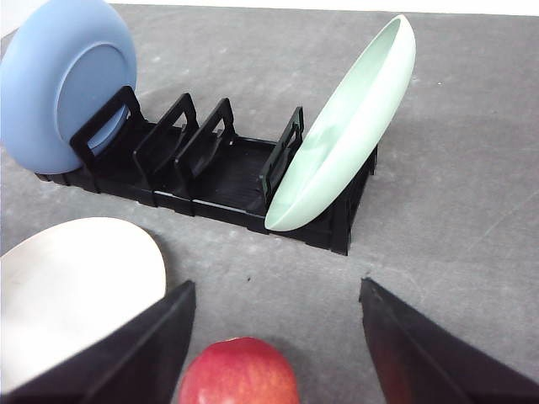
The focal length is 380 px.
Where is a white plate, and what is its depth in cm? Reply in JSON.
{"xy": [347, 130], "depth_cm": 23.7}
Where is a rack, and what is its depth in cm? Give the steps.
Position in the image: (195, 170)
Opposite edges: (194, 215), (223, 99)
Size in the image = sqrt((223 - 194)^2 + (215 - 99)^2) = 120 px
Real size: about 12.9 cm
Depth = focal length * real size / size in the image = 380 * 12.9 / 120 = 40.9 cm
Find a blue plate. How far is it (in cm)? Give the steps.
Position in the image: (70, 58)
Opposite edges: (9, 47), (98, 107)
Size in the image = sqrt((98 - 9)^2 + (107 - 47)^2) = 107 px
Real size: about 10.6 cm
Depth = focal length * real size / size in the image = 380 * 10.6 / 107 = 37.6 cm
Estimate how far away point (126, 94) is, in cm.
46.2
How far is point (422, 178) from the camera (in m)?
0.400
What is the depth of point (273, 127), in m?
0.497
